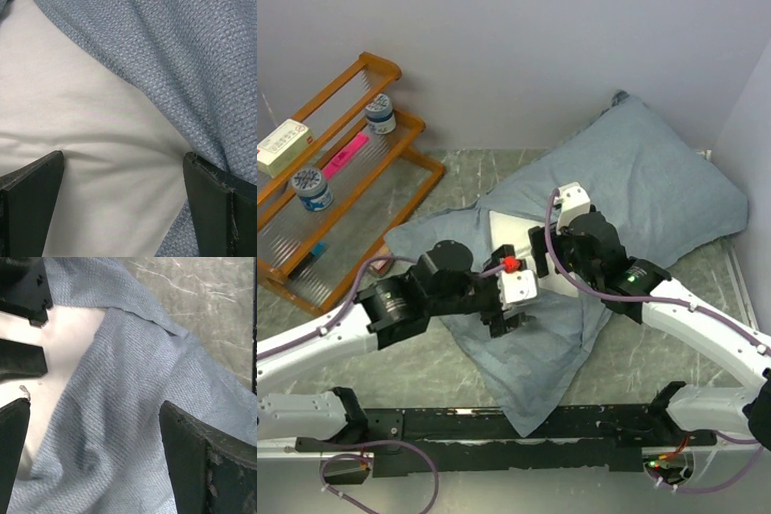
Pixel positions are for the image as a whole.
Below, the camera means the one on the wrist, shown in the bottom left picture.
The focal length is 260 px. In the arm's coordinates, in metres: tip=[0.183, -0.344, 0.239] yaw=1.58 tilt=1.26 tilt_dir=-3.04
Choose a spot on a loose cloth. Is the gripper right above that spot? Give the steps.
Loose cloth: pixel (114, 407)
Where the gripper would land: (116, 421)
Error right in the image ~ -0.001 m
Error up in the image ~ 0.011 m
Image right, in the arm's axes = (cos(yaw), sin(yaw)) = (cos(1.58), sin(1.58)) = (-0.009, 1.000)
Image up, in the arm's axes = (-sin(yaw), cos(yaw)) = (-1.000, -0.009)
Move = error right * image right + error up * image up = -0.001 * (-0.009, 1.000) + 0.011 * (-1.000, -0.009) = (-0.011, -0.001) m
Goal = tip + move = (0.183, -0.344) + (-0.011, -0.001) = (0.172, -0.345) m
Distance to move = sqrt((-0.011)**2 + (-0.001)**2) = 0.011 m
Lined up (within 0.02 m)? 0.011 < 0.02, so yes
